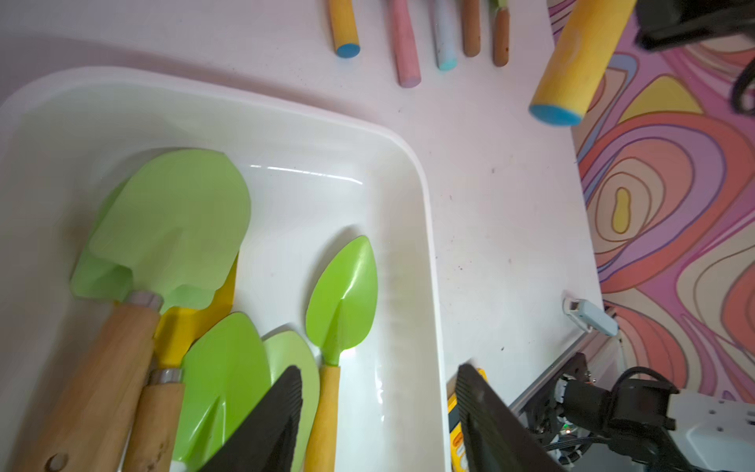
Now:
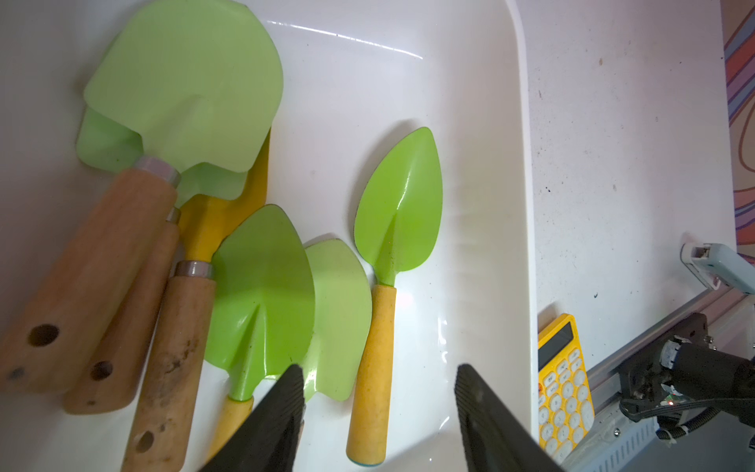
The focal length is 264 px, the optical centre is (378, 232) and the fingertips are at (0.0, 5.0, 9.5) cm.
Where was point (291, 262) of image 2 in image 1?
[250, 357]
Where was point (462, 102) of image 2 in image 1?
[391, 215]
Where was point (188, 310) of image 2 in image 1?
[161, 416]
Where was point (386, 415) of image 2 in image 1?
out of view
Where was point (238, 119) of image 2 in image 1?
[214, 247]
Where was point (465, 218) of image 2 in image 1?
[395, 301]
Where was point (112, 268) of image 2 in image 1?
[110, 394]
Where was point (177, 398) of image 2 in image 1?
out of view
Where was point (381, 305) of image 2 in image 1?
[327, 383]
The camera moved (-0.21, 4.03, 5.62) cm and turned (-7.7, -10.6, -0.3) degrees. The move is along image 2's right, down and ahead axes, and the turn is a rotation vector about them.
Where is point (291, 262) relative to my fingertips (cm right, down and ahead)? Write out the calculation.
Same point in image 1: (250, 357)
Lens distortion: small, but non-square pixels can throw off triangulation
Depth ~ 15.8 cm
Right of the camera = (x - centre x) * depth / focal length = (291 - 378) * 15.8 / 264 = -5.2 cm
Down from the camera = (y - centre y) * depth / focal length = (262 - 232) * 15.8 / 264 = 1.8 cm
Offset = (right, down, depth) - fingertips = (-5.2, 1.8, 15.8) - (0.0, 5.0, 9.5) = (-5.2, -3.2, 6.3) cm
Between the fingers? no
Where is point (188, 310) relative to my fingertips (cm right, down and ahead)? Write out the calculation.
Same point in image 1: (161, 416)
Lens distortion: small
With the camera's turn undone = (161, 416) rotated by (7.7, 10.6, 0.3) degrees = (244, 350)
Disparity in x = 244 - 188 = 56 px
Pixels from centre = 244 - 378 = -134 px
Depth = (focal length * move right - pixels from centre * move ahead) / disparity = (264 * (-0.21) - (-134) * 5.62) / 56 = (-55.44 - (-753.08)) / 56 = 697.64 / 56 = 12.5 cm
Right of the camera ~ -9.1 cm
Down from the camera ~ 3.5 cm
Offset = (right, down, depth) - fingertips = (-9.1, 3.5, 12.5) - (0.0, 5.0, 9.5) = (-9.1, -1.5, 3.0) cm
Between the fingers? no
